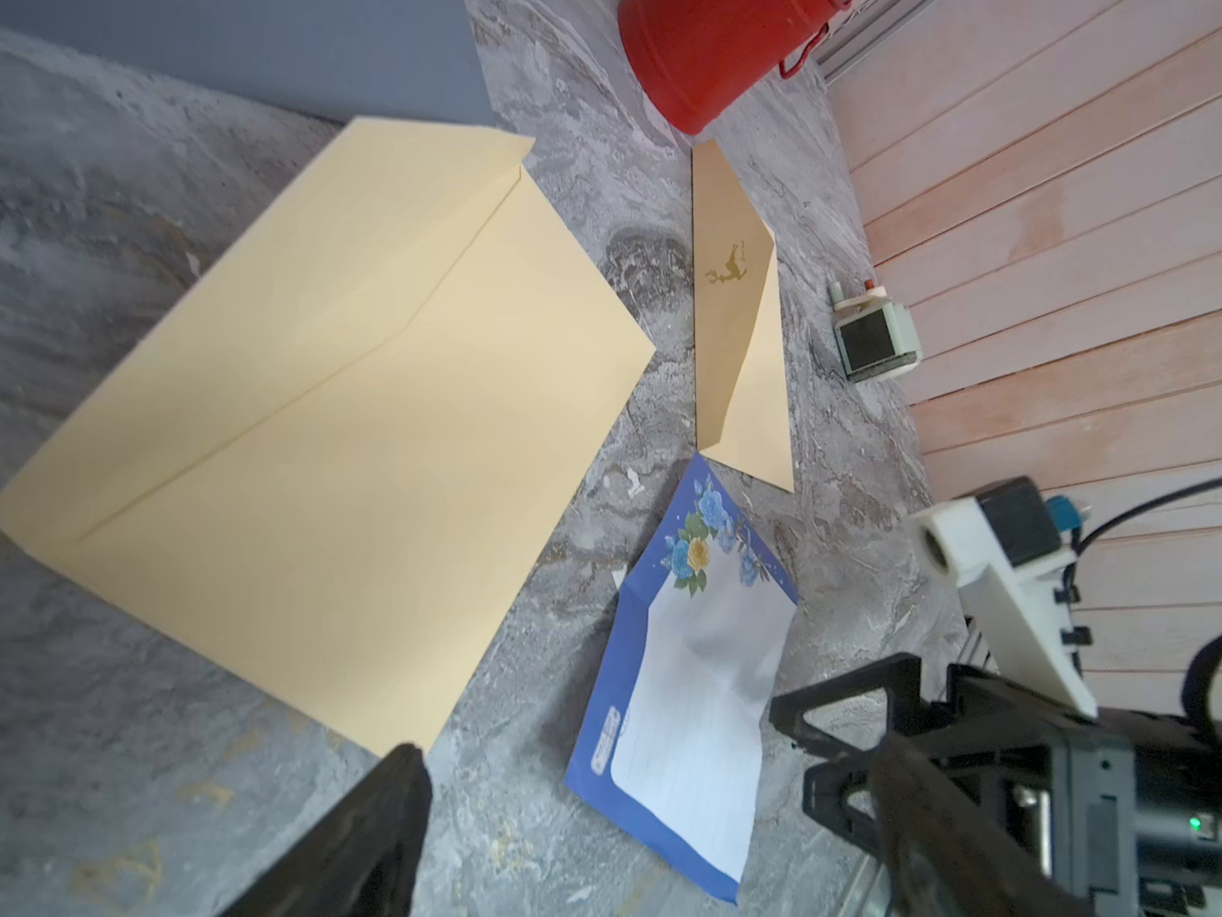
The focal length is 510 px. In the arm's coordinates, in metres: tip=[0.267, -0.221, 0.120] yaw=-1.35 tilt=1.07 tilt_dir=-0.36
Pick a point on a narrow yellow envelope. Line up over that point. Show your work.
Narrow yellow envelope: pixel (737, 351)
Where the gripper would land: (420, 726)
Error right in the image ≈ 0.141 m
Error up in the image ≈ 0.178 m
Image right, in the arm's axes = (cos(yaw), sin(yaw)) = (cos(-1.35), sin(-1.35)) = (0.219, -0.976)
Image up, in the arm's axes = (-sin(yaw), cos(yaw)) = (0.976, 0.219)
Move = error right × image right + error up × image up = 0.141 × (0.219, -0.976) + 0.178 × (0.976, 0.219) = (0.205, -0.099) m
New position = tip + move = (0.267, -0.221) + (0.205, -0.099) = (0.472, -0.320) m
Distance to move = √(0.205² + (-0.099)²) = 0.228 m
Lined up before moving (within 0.02 m)? 0.228 ≥ 0.02, so no
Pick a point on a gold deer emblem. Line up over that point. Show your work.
Gold deer emblem: pixel (731, 267)
Where the gripper would land: (420, 726)
Error right in the image ≈ 0.142 m
Error up in the image ≈ 0.234 m
Image right, in the arm's axes = (cos(yaw), sin(yaw)) = (cos(-1.35), sin(-1.35)) = (0.219, -0.976)
Image up, in the arm's axes = (-sin(yaw), cos(yaw)) = (0.976, 0.219)
Move = error right × image right + error up × image up = 0.142 × (0.219, -0.976) + 0.234 × (0.976, 0.219) = (0.259, -0.087) m
New position = tip + move = (0.267, -0.221) + (0.259, -0.087) = (0.526, -0.308) m
Distance to move = √(0.259² + (-0.087)²) = 0.273 m
Lined up before moving (within 0.02 m)? 0.273 ≥ 0.02, so no
